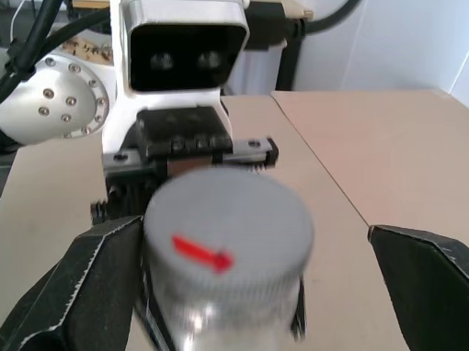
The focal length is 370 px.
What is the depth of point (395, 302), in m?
0.090
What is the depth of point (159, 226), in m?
0.096
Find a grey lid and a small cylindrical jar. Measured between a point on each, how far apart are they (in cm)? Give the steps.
Grey lid: pixel (236, 211), depth: about 10.1 cm
Small cylindrical jar: pixel (229, 233), depth: about 9.4 cm
Difference in the image plane: about 0.6 cm
Depth difference = 10.1 - 9.4 = 0.7 cm
Distance = sqrt(difference in the image plane^2 + depth difference^2) = sqrt(0.6^2 + 0.7^2) = 0.9 cm
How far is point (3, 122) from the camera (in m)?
0.206
